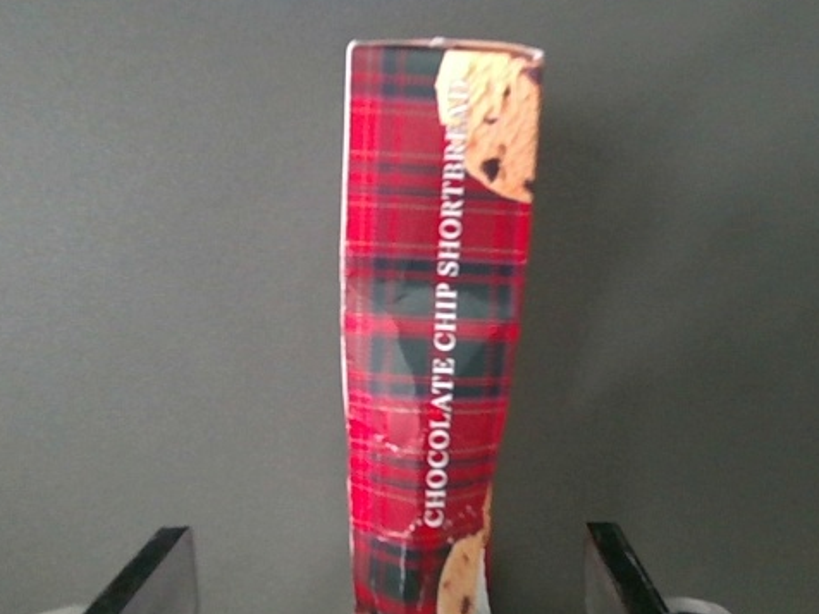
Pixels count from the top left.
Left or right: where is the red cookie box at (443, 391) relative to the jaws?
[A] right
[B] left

A

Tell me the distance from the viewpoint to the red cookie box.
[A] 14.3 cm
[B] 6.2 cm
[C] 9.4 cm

A

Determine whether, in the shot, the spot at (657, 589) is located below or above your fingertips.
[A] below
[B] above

A

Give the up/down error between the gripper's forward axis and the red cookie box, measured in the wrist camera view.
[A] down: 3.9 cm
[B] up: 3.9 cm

B

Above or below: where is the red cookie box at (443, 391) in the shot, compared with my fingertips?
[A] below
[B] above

B

